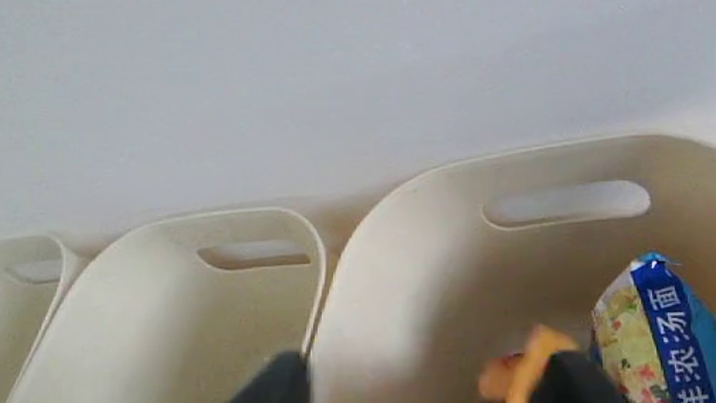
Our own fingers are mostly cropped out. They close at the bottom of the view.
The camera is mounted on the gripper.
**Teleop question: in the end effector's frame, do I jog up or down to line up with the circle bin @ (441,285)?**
down

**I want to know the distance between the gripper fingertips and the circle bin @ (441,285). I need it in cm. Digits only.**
23.3

